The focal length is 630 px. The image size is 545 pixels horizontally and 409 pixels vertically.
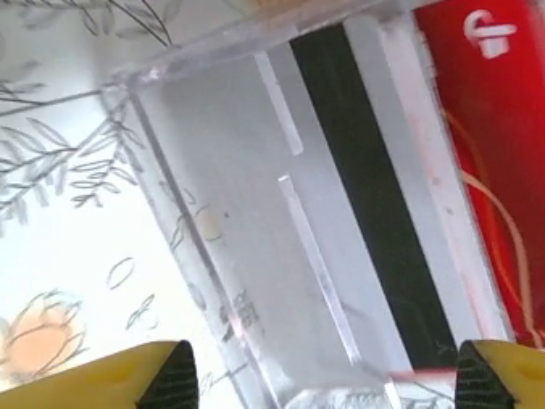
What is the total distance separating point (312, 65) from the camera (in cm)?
12.6

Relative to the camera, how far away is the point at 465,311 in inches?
5.57

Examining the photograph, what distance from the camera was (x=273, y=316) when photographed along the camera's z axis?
6.59 inches

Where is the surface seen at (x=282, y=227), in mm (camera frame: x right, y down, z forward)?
(3, 5, 145)

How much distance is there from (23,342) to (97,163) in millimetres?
42

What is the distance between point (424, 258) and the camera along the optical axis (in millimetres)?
138

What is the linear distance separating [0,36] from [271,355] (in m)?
0.106

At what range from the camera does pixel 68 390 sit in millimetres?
78

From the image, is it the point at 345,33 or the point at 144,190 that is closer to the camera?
the point at 345,33

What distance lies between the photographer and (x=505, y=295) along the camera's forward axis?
0.503 feet

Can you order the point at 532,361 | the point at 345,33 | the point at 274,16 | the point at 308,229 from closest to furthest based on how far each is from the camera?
1. the point at 532,361
2. the point at 345,33
3. the point at 308,229
4. the point at 274,16

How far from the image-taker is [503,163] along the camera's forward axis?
13.7 cm

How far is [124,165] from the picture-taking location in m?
0.152

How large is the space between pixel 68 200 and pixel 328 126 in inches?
2.44

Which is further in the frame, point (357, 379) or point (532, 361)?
point (357, 379)

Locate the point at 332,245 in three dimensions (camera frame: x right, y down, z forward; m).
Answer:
(0.014, 0.009, 0.144)

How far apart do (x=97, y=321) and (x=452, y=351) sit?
8.3cm

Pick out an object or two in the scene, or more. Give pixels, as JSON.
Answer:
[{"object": "clear plastic rack", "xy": [216, 174]}]
